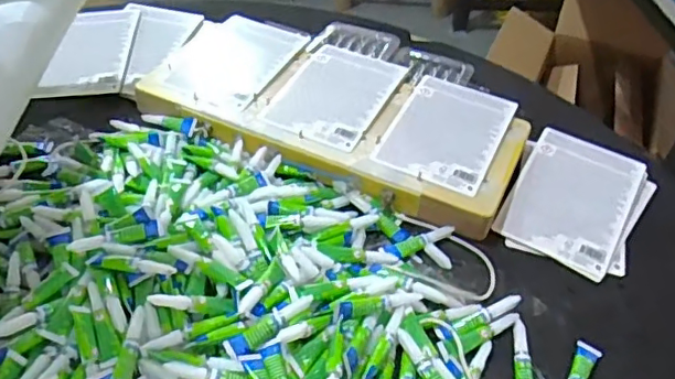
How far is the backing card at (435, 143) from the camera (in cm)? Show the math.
Edges: (396, 115), (496, 153)
Actual span ≈ 11.8 cm
Apparent span = sqrt((496 - 396)^2 + (153 - 115)^2) = 107 px
Focal length ≈ 630 px
Depth = focal length * actual span / apparent span = 630 * 11.8 / 107 = 69.5 cm
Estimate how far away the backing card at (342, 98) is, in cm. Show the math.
Edges: (258, 118), (408, 69)
Actual span ≈ 18.3 cm
Apparent span = sqrt((408 - 258)^2 + (118 - 69)^2) = 158 px
Depth = focal length * actual span / apparent span = 630 * 18.3 / 158 = 73.0 cm
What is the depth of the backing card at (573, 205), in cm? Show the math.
Edges: (597, 145), (549, 257)
Actual span ≈ 12.9 cm
Apparent span = sqrt((597 - 549)^2 + (257 - 145)^2) = 122 px
Depth = focal length * actual span / apparent span = 630 * 12.9 / 122 = 66.6 cm
